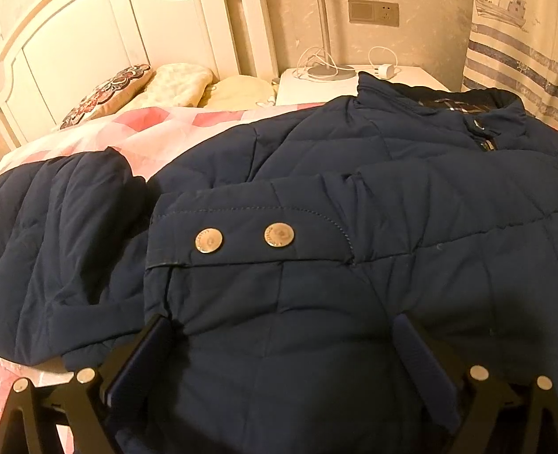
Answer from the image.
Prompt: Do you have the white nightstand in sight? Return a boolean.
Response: true

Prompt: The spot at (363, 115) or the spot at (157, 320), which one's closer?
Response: the spot at (157, 320)

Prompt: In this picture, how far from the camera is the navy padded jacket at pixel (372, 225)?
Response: 0.115 metres

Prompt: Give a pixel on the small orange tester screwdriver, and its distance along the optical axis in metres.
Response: This image doesn't seem to have a small orange tester screwdriver in it.

